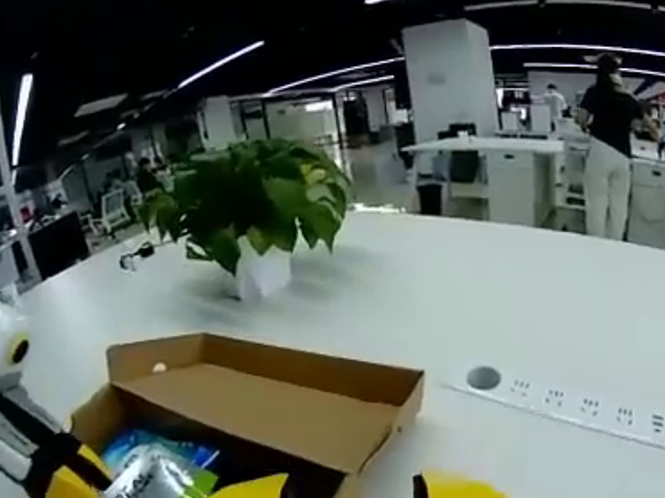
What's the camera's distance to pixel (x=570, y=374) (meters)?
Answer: 0.353 m
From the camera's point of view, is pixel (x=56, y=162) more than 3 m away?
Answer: Yes
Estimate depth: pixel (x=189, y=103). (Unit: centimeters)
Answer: 618.0 cm
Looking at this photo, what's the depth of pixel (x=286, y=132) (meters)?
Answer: 6.190 m
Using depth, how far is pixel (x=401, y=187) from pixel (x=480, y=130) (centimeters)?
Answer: 147.1 cm
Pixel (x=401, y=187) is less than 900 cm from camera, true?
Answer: Yes
